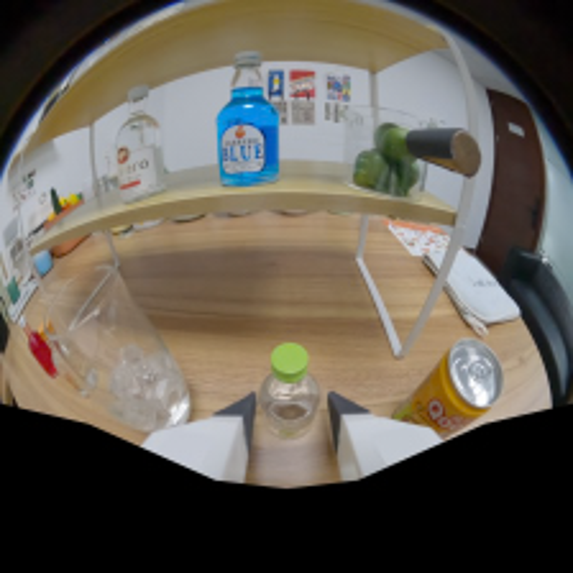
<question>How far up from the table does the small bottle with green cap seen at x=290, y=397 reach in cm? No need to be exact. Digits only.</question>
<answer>10</answer>
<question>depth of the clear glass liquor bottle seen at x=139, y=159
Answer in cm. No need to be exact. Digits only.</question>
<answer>11</answer>
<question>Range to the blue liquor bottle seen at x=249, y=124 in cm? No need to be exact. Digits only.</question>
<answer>10</answer>
